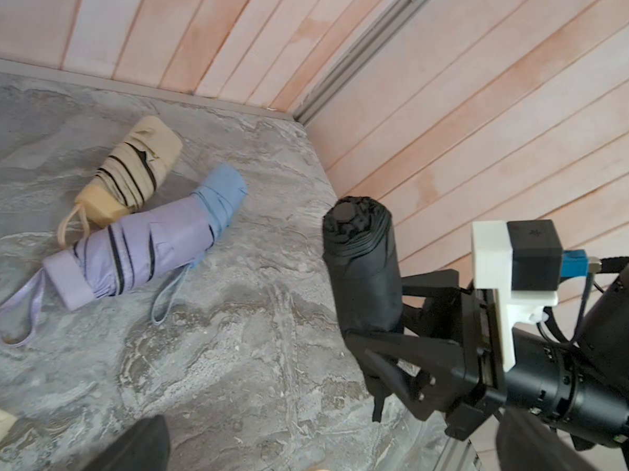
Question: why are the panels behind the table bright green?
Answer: they're not, they're pinkish-beige

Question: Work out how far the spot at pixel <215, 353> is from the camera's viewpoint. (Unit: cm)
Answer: 43

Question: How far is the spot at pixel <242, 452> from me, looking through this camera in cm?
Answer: 41

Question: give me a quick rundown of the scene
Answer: A black robot gripper is holding a folded black umbrella over a grey marble-look surface. Folded umbrellas in cream, lilac and light blue lie on the left. Pinkish-beige plank-style panels line the back and right side.

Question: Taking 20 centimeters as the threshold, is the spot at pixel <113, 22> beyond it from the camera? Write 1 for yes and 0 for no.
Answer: 1

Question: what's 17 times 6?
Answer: 17 times 6 is 102.

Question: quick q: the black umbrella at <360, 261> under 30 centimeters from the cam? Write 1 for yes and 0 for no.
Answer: 1

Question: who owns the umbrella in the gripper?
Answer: can't tell from the photo

